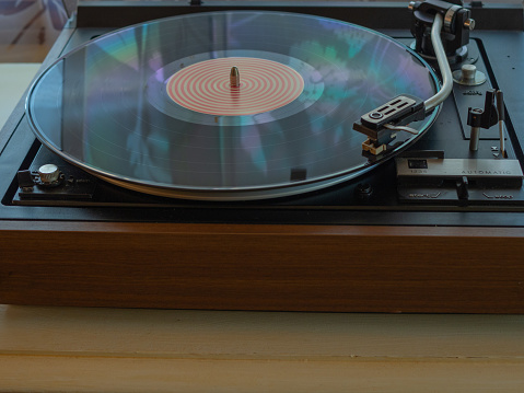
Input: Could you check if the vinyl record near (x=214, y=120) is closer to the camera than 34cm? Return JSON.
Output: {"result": false}
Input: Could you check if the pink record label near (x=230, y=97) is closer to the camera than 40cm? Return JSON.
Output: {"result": false}
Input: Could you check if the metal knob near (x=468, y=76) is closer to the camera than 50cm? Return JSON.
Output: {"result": false}
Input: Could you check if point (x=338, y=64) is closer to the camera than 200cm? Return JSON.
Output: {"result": true}
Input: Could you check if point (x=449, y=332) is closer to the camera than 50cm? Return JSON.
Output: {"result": false}
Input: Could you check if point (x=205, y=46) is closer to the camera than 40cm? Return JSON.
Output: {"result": false}
